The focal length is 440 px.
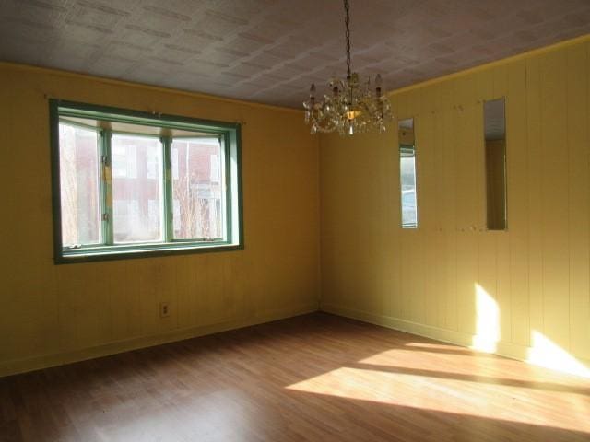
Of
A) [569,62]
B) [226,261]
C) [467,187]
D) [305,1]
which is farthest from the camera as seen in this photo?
[226,261]

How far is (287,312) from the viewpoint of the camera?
5316 mm

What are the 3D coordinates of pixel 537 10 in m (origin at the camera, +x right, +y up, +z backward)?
(1.53, 1.33, -2.77)

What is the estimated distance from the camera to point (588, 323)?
130 inches

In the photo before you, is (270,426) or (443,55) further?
(443,55)

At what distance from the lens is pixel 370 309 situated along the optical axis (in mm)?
4992

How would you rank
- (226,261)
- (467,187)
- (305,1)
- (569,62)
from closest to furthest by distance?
(305,1)
(569,62)
(467,187)
(226,261)

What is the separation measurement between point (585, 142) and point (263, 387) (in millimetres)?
3005

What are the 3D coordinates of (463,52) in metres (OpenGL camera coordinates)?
(1.33, 1.34, -3.49)

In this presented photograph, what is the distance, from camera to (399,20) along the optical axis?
9.40 ft

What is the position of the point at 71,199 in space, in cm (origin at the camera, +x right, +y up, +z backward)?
(-206, 20, -404)

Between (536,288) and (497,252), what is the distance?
423 mm

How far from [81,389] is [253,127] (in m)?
3.09

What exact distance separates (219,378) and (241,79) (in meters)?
2.62

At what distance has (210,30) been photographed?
297cm

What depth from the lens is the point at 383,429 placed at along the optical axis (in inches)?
101

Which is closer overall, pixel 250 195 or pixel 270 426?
pixel 270 426

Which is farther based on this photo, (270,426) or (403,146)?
(403,146)

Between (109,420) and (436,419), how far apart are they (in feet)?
6.64

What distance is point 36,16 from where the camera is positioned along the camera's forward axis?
8.84 ft

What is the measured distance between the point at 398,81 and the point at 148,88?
7.92 ft

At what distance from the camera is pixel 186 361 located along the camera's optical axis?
150 inches

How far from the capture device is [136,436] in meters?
2.53
